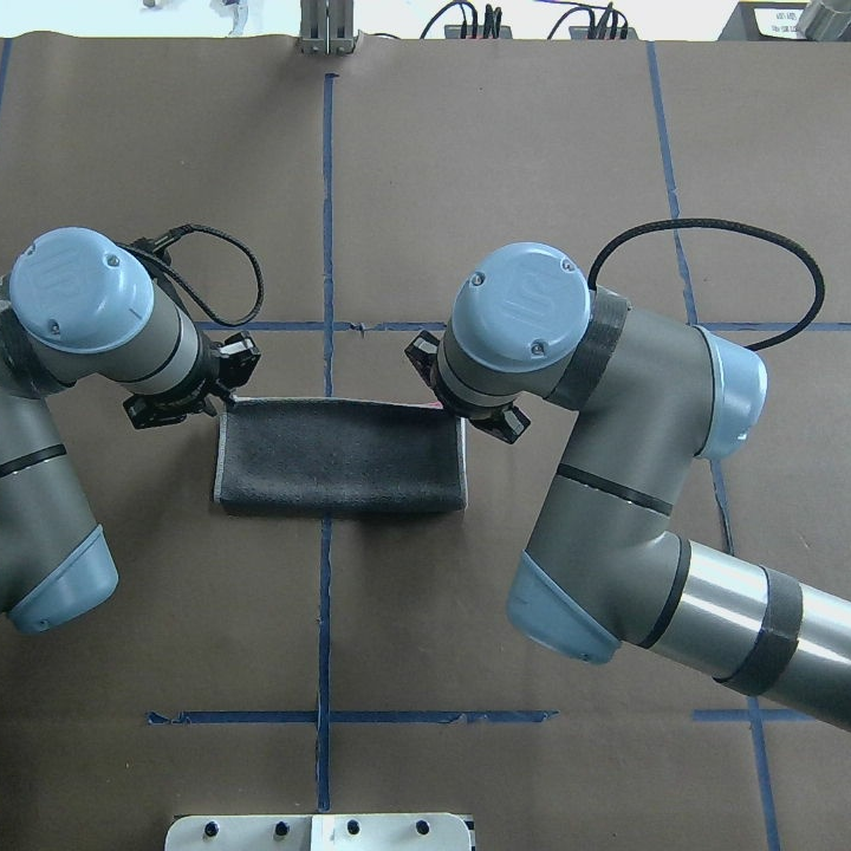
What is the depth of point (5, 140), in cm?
97.5
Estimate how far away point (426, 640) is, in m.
0.783
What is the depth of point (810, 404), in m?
0.864
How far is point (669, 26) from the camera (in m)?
1.192
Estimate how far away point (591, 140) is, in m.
0.986
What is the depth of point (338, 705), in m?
0.760
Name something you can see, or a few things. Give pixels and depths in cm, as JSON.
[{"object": "aluminium frame post", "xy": [326, 26], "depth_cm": 99.2}]
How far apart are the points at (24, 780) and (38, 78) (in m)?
0.789
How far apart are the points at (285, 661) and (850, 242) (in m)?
0.779
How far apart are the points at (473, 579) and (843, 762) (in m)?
0.365
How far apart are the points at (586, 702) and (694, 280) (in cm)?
47.8
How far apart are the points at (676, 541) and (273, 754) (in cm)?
41.8
